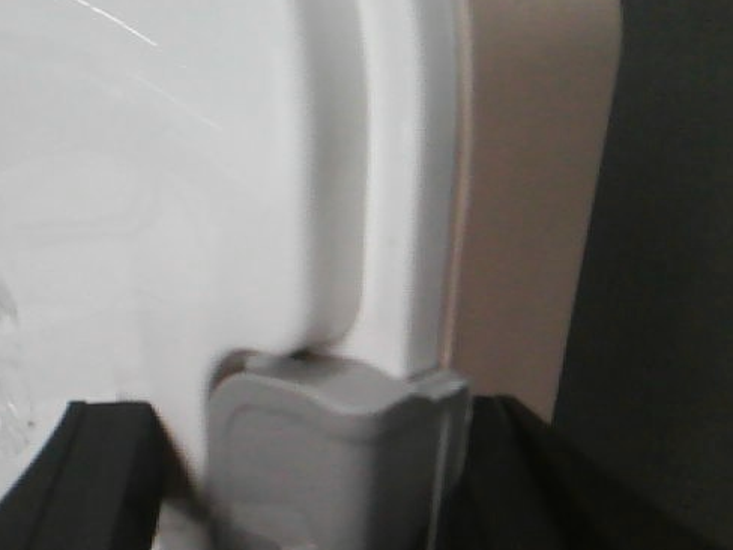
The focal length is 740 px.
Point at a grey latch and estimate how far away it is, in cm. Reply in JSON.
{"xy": [337, 456], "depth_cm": 8.2}
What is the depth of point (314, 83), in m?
0.077
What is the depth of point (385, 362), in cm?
8.7
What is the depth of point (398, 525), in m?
0.088
